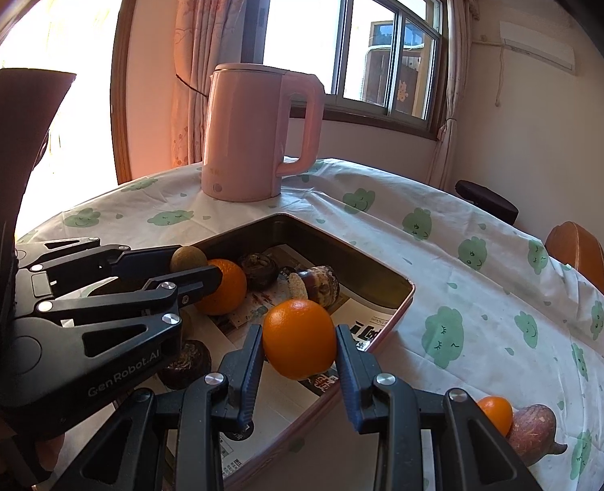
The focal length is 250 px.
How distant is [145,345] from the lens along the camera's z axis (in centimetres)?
6.6

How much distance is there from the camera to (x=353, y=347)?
95 millimetres

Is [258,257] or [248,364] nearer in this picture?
[248,364]

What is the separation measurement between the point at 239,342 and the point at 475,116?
2610 millimetres

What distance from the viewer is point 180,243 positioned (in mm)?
260

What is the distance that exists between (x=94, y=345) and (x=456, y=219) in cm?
39.6

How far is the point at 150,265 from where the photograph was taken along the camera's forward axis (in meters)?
0.136

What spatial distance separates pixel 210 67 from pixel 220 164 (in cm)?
66.7

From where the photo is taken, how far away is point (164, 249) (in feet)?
0.472

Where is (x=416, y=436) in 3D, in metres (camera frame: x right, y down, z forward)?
(0.031, 0.049, 0.045)

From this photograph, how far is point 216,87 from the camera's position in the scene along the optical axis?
29.7 cm

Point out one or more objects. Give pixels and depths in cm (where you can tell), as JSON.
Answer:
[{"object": "reddish fruit", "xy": [534, 429]}, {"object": "kiwi", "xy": [187, 258], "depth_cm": 14.4}]

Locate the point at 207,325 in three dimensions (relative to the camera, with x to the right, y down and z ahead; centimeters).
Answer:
(-7.1, 5.9, 17.1)

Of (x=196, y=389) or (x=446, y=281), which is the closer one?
(x=196, y=389)

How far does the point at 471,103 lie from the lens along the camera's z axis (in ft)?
5.400

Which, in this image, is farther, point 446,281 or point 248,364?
point 446,281

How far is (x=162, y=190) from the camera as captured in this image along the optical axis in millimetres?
355

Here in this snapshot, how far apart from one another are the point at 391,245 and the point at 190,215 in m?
0.268
